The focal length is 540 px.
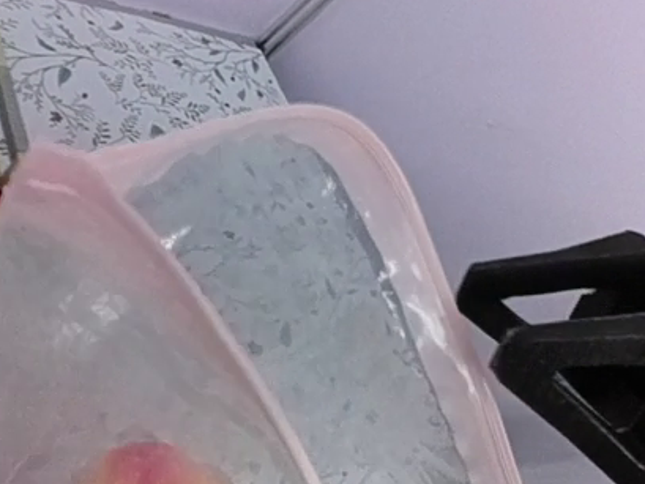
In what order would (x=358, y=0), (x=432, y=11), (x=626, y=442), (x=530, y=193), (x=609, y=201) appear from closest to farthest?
1. (x=626, y=442)
2. (x=609, y=201)
3. (x=530, y=193)
4. (x=432, y=11)
5. (x=358, y=0)

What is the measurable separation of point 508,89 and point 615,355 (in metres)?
0.612

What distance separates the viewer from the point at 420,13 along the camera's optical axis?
72.4 centimetres

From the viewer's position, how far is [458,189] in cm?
71.4

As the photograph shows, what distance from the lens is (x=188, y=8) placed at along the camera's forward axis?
2.327 ft

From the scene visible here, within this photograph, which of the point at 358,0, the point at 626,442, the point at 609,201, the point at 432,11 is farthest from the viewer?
the point at 358,0

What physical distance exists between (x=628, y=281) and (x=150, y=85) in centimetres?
54.8

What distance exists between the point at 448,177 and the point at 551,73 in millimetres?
200

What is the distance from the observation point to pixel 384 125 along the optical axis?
0.774 meters

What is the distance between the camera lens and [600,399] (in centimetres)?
13.9

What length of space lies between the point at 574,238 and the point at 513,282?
0.533m

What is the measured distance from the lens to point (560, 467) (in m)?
0.655

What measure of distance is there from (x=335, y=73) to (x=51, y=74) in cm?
45.7

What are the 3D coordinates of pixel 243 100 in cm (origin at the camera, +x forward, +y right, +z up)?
(70.7, -10.7, 19.2)

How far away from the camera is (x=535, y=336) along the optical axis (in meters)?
0.126

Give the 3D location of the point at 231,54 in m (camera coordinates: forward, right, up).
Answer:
(0.744, -0.134, 0.272)

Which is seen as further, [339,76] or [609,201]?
[339,76]

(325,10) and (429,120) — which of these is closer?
(429,120)

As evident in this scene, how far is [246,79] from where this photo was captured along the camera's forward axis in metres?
0.740

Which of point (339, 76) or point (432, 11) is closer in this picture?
point (432, 11)

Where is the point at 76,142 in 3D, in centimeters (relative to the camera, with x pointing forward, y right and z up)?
(46.2, -23.0, 9.3)

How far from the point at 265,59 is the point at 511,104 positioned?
42.8 centimetres

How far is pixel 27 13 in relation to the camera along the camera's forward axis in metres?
0.486
